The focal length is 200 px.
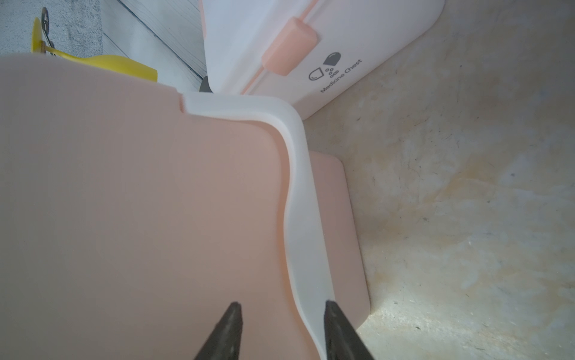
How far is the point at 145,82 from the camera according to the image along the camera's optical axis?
10.2 centimetres

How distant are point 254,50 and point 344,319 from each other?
19.6 centimetres

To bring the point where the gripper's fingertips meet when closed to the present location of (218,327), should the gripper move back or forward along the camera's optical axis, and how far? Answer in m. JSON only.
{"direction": "back", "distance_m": 0.020}

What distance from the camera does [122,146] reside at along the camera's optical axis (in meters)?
0.092

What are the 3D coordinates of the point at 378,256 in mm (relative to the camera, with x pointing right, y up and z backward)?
(115, -76, -244)

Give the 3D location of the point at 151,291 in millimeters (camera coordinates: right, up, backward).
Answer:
(-60, -43, -91)

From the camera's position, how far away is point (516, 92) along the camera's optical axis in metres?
0.160

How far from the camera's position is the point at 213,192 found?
0.373 ft

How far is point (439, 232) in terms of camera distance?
0.199 m

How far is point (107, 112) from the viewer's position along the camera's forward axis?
91 millimetres

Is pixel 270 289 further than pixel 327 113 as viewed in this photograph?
No

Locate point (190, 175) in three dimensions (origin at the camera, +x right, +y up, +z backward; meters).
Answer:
(-0.050, 0.007, -0.107)

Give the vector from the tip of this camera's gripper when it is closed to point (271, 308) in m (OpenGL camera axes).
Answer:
(-0.008, -0.017, -0.028)

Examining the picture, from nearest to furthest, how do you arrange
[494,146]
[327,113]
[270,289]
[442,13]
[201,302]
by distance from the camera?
1. [201,302]
2. [270,289]
3. [494,146]
4. [442,13]
5. [327,113]

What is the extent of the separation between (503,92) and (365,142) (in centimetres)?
11.9

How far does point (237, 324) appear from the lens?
83 millimetres

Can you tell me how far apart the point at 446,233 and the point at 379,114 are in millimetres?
137

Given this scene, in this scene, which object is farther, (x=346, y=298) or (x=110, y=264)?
(x=346, y=298)

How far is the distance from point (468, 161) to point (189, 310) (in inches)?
9.53

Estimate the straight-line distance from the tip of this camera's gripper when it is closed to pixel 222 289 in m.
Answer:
0.036

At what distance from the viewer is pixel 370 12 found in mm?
159

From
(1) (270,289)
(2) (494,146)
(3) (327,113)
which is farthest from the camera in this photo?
(3) (327,113)

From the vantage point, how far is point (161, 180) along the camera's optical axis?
0.100 metres

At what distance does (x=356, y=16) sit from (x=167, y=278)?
21.3 centimetres

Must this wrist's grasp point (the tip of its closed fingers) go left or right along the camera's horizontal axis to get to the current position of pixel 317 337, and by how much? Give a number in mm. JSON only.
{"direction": "right", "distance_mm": 19}

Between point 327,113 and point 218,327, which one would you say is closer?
point 218,327

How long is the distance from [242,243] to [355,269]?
0.179m
